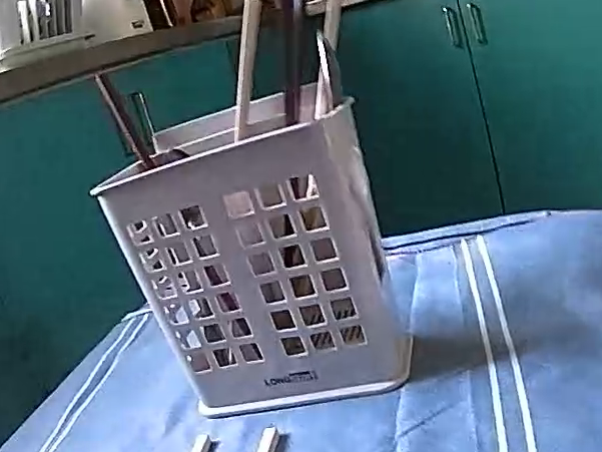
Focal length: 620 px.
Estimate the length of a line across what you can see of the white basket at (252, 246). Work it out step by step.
Real span ≈ 18.4 cm
Edge pixels: (212, 114), (286, 405)
Span in pixels = √((286 − 212)² + (405 − 114)²) = 300 px
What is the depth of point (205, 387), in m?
0.36
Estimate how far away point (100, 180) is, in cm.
88.4
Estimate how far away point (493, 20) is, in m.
1.37
